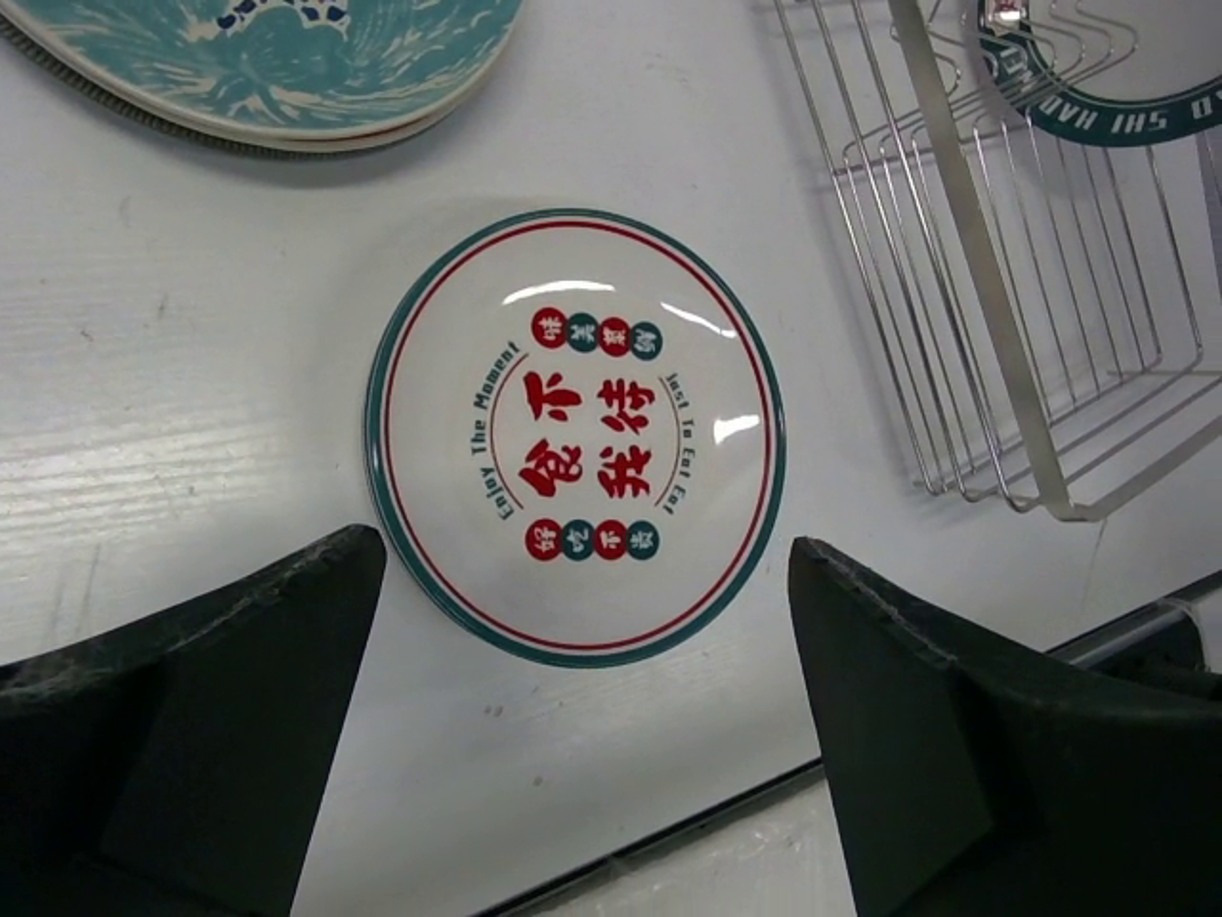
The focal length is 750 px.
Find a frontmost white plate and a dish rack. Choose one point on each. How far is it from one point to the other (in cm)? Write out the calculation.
Frontmost white plate: at (575, 430), depth ≈ 34.4 cm
Dish rack: at (1045, 329), depth ≈ 52.9 cm
Gap across the image ≈ 33.5 cm
Depth gap = 52.9 - 34.4 = 18.5 cm
Distance = √(gap across the image² + depth gap²) = √(33.5² + 18.5²) = 38.3 cm
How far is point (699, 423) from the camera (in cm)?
37.3
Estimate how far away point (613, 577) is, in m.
0.348
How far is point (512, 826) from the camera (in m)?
0.331
